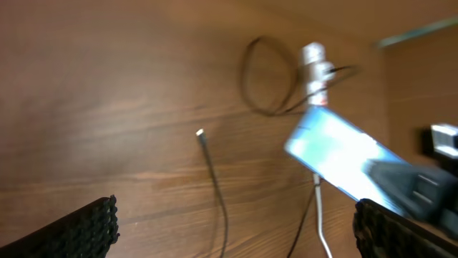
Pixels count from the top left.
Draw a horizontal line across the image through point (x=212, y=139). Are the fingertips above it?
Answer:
no
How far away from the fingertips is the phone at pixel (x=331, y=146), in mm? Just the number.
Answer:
227
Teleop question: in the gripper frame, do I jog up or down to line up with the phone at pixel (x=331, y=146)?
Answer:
down
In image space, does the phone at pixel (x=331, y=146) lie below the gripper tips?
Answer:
no
